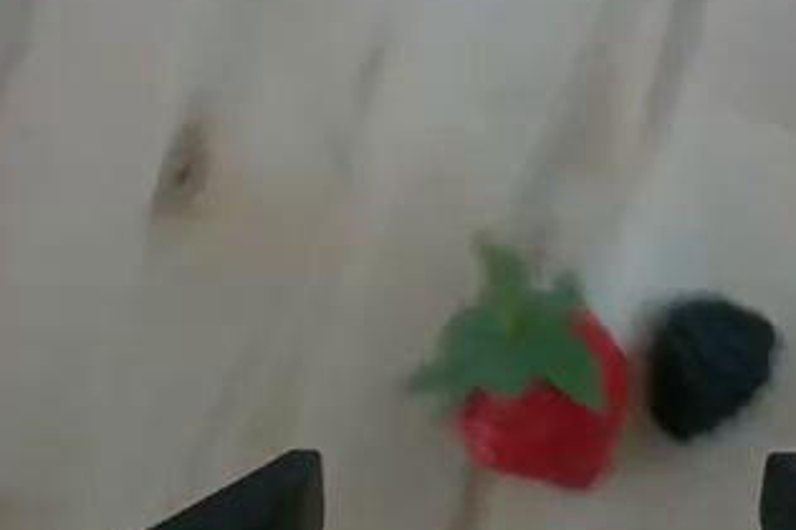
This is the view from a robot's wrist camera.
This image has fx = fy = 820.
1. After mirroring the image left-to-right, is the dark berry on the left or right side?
left
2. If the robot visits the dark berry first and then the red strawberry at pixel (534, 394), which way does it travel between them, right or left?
left
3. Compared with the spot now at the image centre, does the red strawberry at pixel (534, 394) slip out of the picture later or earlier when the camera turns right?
later
